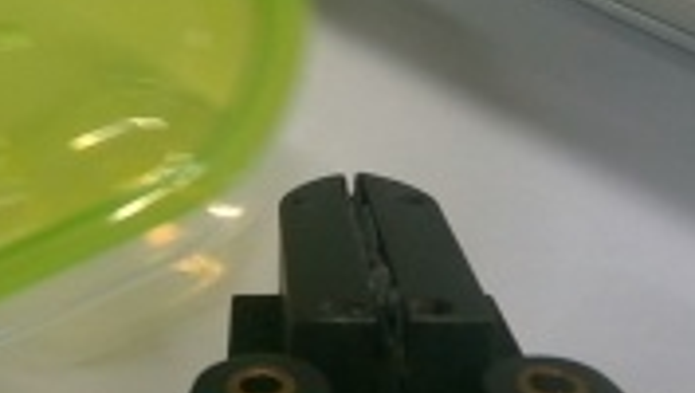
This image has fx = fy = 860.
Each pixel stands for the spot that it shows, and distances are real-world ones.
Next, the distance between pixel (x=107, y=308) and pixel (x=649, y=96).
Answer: 13.0 cm.
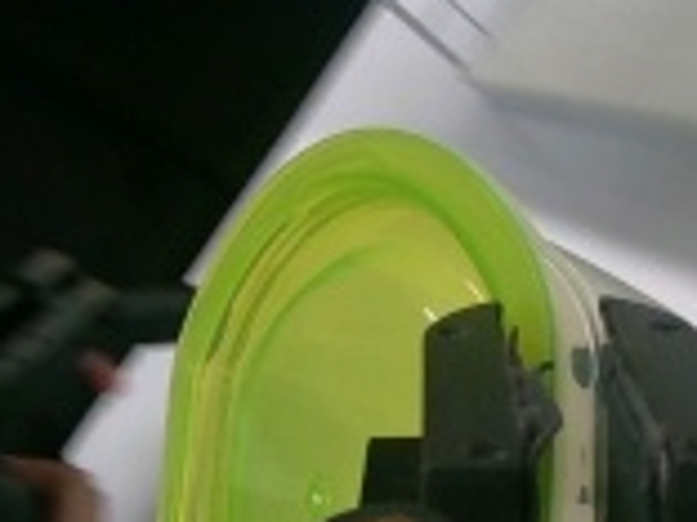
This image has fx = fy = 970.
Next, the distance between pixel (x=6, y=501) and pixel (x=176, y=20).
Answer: 100.8 cm.
